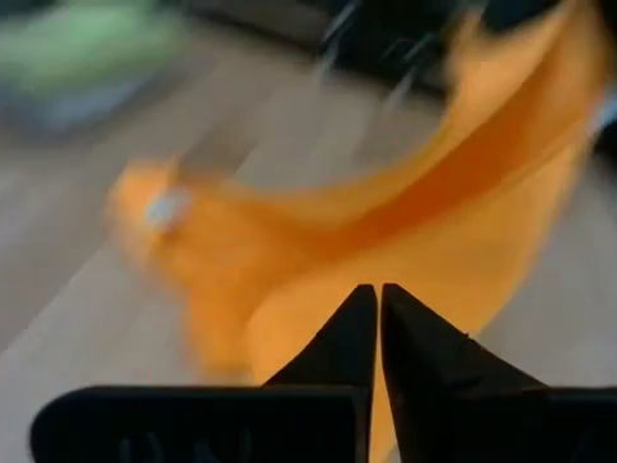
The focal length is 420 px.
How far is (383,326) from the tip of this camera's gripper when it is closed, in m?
0.016

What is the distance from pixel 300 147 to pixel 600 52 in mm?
289

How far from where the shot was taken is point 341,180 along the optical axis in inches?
15.21

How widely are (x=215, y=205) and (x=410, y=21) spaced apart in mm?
405

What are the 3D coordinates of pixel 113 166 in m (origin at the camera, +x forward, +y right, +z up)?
(0.338, -0.152, 0.051)

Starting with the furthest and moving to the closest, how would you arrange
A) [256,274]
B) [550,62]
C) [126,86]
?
[126,86] → [256,274] → [550,62]

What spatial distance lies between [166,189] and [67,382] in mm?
137

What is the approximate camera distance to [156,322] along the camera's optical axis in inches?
9.73

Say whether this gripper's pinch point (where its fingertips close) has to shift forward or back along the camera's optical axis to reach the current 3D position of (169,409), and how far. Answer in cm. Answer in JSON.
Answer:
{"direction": "back", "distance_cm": 7.3}

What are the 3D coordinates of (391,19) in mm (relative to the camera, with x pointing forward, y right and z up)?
(545, 110, 281)

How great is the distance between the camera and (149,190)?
0.296 meters

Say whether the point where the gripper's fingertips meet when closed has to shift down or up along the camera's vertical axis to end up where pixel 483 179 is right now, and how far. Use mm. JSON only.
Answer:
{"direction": "up", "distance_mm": 43}

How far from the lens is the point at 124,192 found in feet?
0.992

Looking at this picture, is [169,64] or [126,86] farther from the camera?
[169,64]

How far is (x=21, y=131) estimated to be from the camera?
0.345 metres

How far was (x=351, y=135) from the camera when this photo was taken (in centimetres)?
45.4

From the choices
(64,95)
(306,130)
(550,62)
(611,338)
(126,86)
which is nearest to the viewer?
(550,62)

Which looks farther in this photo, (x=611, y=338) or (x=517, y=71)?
(x=611, y=338)

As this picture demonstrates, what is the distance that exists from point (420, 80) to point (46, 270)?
0.502 m

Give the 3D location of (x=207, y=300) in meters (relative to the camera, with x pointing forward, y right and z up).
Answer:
(0.260, -0.061, -0.042)

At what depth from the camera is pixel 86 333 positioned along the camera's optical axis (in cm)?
23.4

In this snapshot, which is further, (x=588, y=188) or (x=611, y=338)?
(x=588, y=188)

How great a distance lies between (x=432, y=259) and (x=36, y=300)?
218 mm

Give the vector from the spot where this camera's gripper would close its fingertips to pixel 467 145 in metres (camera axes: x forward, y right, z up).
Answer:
(0.063, 0.049, 0.056)

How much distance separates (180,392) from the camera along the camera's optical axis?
0.037 m

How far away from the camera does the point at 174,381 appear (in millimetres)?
225

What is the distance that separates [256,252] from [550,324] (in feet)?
0.756
